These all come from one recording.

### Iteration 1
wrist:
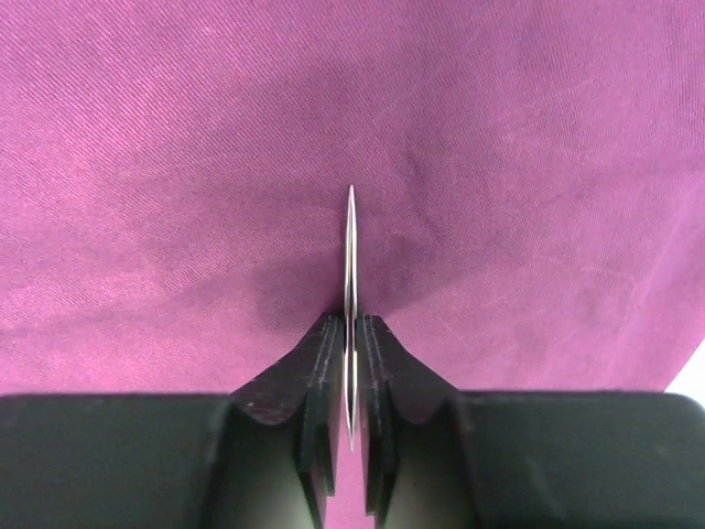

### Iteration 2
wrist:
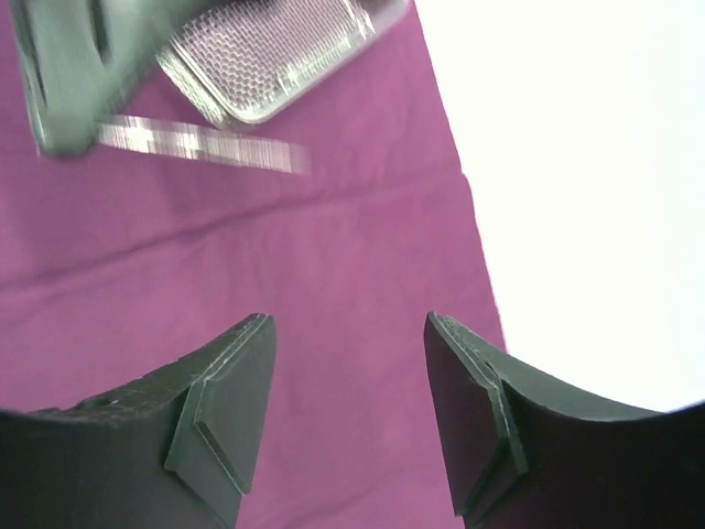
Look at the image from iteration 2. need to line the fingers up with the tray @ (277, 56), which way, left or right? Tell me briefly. Looks like left.
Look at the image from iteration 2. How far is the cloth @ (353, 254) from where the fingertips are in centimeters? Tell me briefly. About 30.9 cm from the cloth @ (353, 254).
